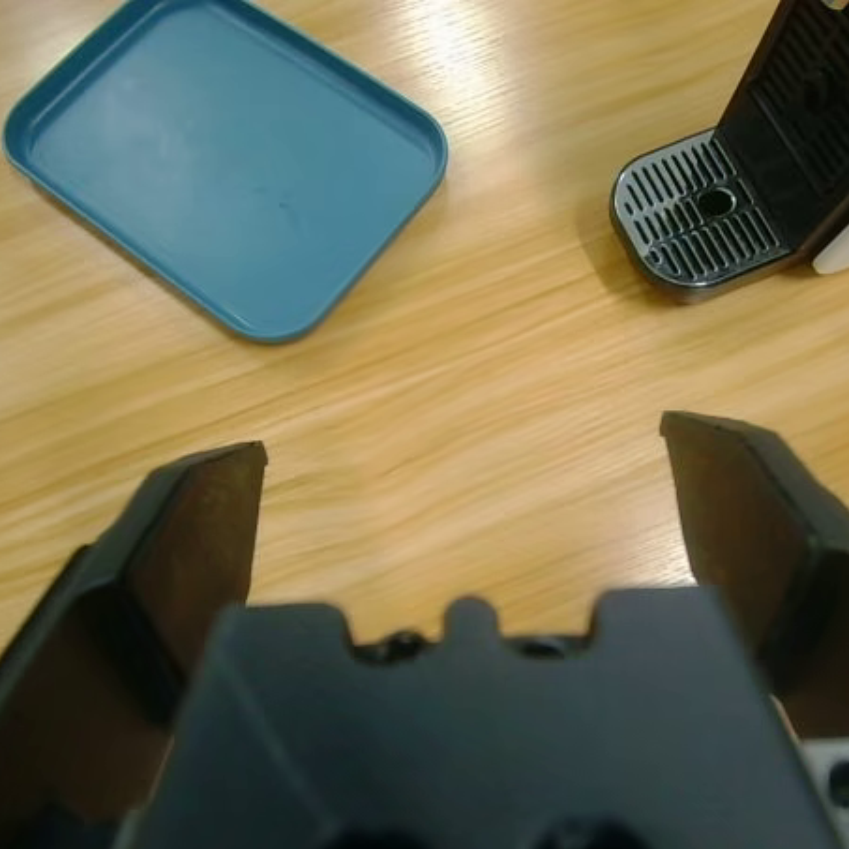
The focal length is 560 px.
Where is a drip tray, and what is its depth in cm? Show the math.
Location: (692, 223)
Endpoints: (650, 154), (729, 282)
Size in the image = √((729 − 650)² + (282 − 154)²) = 150 px
Actual size ≈ 8.1 cm
Distance from the camera = focal length × actual size ÷ size in the image = 560 × 8.1 ÷ 150 = 30.2 cm
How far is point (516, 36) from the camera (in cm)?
34.1
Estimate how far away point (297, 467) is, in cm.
29.0
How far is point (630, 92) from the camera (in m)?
0.33
